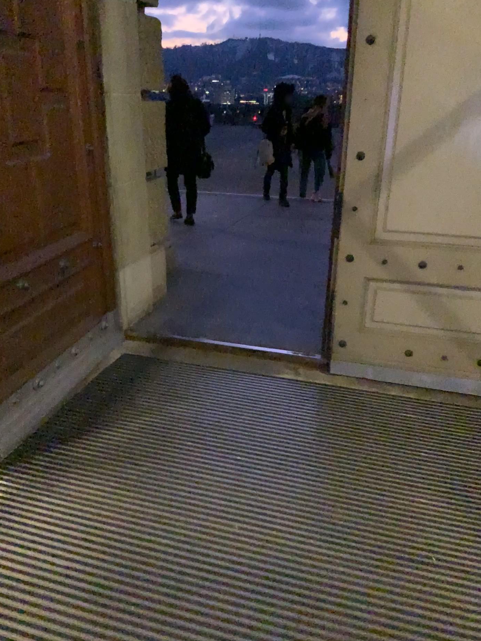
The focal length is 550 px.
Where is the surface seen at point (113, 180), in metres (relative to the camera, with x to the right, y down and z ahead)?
(-0.76, -0.84, 3.30)

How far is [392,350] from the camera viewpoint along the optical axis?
3.11 m

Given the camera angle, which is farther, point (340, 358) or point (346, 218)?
point (340, 358)

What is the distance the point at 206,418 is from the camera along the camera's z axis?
2.76m

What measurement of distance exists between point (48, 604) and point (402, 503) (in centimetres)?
134

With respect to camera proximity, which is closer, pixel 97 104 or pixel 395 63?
pixel 395 63

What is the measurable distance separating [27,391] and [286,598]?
4.98ft

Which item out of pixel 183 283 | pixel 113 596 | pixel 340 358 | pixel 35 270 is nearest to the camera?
pixel 113 596

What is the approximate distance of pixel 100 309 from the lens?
11.0 ft

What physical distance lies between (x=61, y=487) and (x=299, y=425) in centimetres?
113

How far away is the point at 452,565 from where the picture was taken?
1.92 m

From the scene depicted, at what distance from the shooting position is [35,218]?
8.35ft

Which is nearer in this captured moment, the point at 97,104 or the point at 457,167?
the point at 457,167

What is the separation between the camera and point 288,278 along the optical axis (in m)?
4.77

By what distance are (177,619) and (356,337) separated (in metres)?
1.88

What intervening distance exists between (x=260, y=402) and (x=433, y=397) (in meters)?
0.94

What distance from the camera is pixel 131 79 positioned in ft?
11.1

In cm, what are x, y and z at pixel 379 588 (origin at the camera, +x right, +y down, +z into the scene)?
(46, 88, 182)

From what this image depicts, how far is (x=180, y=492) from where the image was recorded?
2.25m

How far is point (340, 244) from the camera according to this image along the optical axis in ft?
9.85

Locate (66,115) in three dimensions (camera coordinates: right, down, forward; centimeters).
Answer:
(-87, -103, 274)

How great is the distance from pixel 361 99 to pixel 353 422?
5.22ft

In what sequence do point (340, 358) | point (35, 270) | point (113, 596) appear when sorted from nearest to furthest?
point (113, 596), point (35, 270), point (340, 358)
